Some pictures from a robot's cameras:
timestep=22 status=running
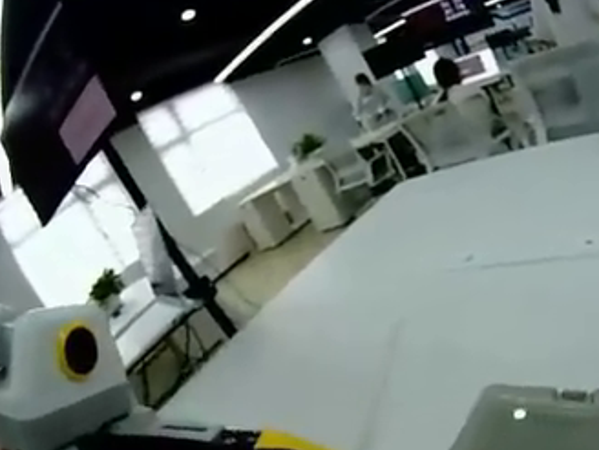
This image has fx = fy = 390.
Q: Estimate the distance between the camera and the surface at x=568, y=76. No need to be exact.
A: roughly 1.2 m
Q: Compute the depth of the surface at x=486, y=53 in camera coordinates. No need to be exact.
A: roughly 2.3 m
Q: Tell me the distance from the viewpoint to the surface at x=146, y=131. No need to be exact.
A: roughly 4.9 m
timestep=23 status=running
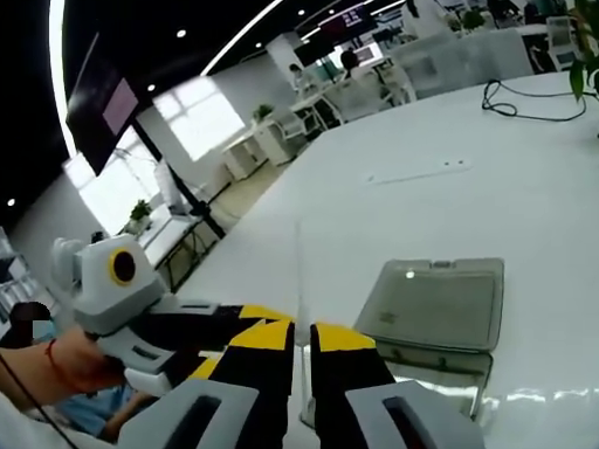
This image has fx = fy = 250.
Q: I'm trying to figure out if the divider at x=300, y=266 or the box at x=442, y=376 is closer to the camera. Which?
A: the box
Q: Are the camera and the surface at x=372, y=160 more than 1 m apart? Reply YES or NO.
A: NO
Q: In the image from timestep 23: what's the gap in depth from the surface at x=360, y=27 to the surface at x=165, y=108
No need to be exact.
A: roughly 2.3 m
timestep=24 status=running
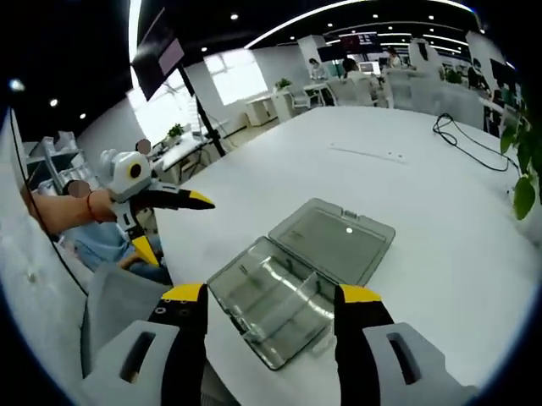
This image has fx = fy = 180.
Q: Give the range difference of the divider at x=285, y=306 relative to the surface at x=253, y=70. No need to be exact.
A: roughly -4.0 m
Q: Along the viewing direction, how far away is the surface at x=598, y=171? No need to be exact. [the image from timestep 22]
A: roughly 0.6 m
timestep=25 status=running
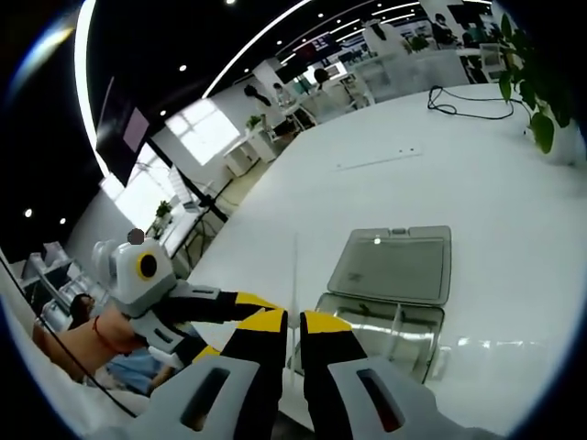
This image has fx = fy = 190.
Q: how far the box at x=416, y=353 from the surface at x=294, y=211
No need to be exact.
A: roughly 0.4 m
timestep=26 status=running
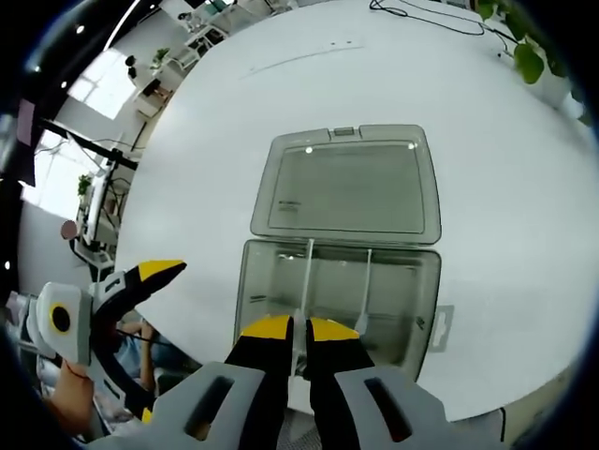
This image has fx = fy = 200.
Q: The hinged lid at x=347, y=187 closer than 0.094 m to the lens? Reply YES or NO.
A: NO
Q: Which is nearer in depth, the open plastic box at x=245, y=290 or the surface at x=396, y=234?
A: the surface at x=396, y=234
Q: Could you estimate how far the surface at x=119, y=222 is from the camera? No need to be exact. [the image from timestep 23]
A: roughly 3.7 m
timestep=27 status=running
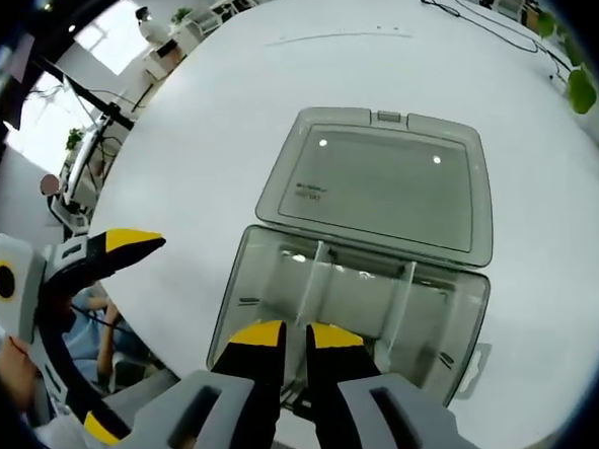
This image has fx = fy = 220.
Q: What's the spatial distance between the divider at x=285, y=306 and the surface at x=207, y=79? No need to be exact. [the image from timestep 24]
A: roughly 5.4 m
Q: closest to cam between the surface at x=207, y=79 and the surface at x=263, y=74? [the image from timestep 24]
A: the surface at x=207, y=79
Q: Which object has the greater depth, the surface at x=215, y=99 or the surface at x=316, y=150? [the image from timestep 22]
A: the surface at x=215, y=99
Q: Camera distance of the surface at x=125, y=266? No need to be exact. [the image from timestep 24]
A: roughly 0.7 m
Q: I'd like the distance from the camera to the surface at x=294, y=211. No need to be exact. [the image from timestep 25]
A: roughly 0.5 m
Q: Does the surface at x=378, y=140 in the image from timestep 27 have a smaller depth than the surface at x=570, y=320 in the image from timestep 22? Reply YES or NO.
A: YES
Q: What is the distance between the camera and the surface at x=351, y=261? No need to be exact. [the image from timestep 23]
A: roughly 0.4 m
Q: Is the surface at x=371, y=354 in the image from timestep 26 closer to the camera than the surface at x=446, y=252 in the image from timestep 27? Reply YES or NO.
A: NO
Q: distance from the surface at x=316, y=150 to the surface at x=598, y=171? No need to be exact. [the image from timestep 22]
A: roughly 3.6 m
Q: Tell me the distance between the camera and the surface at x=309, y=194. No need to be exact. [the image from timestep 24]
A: roughly 0.4 m
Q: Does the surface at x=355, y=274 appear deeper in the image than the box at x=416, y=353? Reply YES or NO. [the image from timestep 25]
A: YES
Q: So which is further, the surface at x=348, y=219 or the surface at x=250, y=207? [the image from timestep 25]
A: the surface at x=250, y=207
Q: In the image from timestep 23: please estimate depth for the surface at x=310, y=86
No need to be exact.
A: roughly 3.7 m
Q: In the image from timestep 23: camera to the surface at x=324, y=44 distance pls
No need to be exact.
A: roughly 2.8 m
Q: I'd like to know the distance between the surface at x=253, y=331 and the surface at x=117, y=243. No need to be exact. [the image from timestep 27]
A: roughly 0.1 m
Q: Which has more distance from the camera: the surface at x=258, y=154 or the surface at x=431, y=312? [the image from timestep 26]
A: the surface at x=258, y=154
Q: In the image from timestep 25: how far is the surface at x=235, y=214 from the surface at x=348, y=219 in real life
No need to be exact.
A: roughly 0.6 m
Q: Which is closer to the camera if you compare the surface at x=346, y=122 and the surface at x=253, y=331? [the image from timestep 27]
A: the surface at x=253, y=331
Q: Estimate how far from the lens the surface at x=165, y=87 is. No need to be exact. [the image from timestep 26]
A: roughly 2.7 m
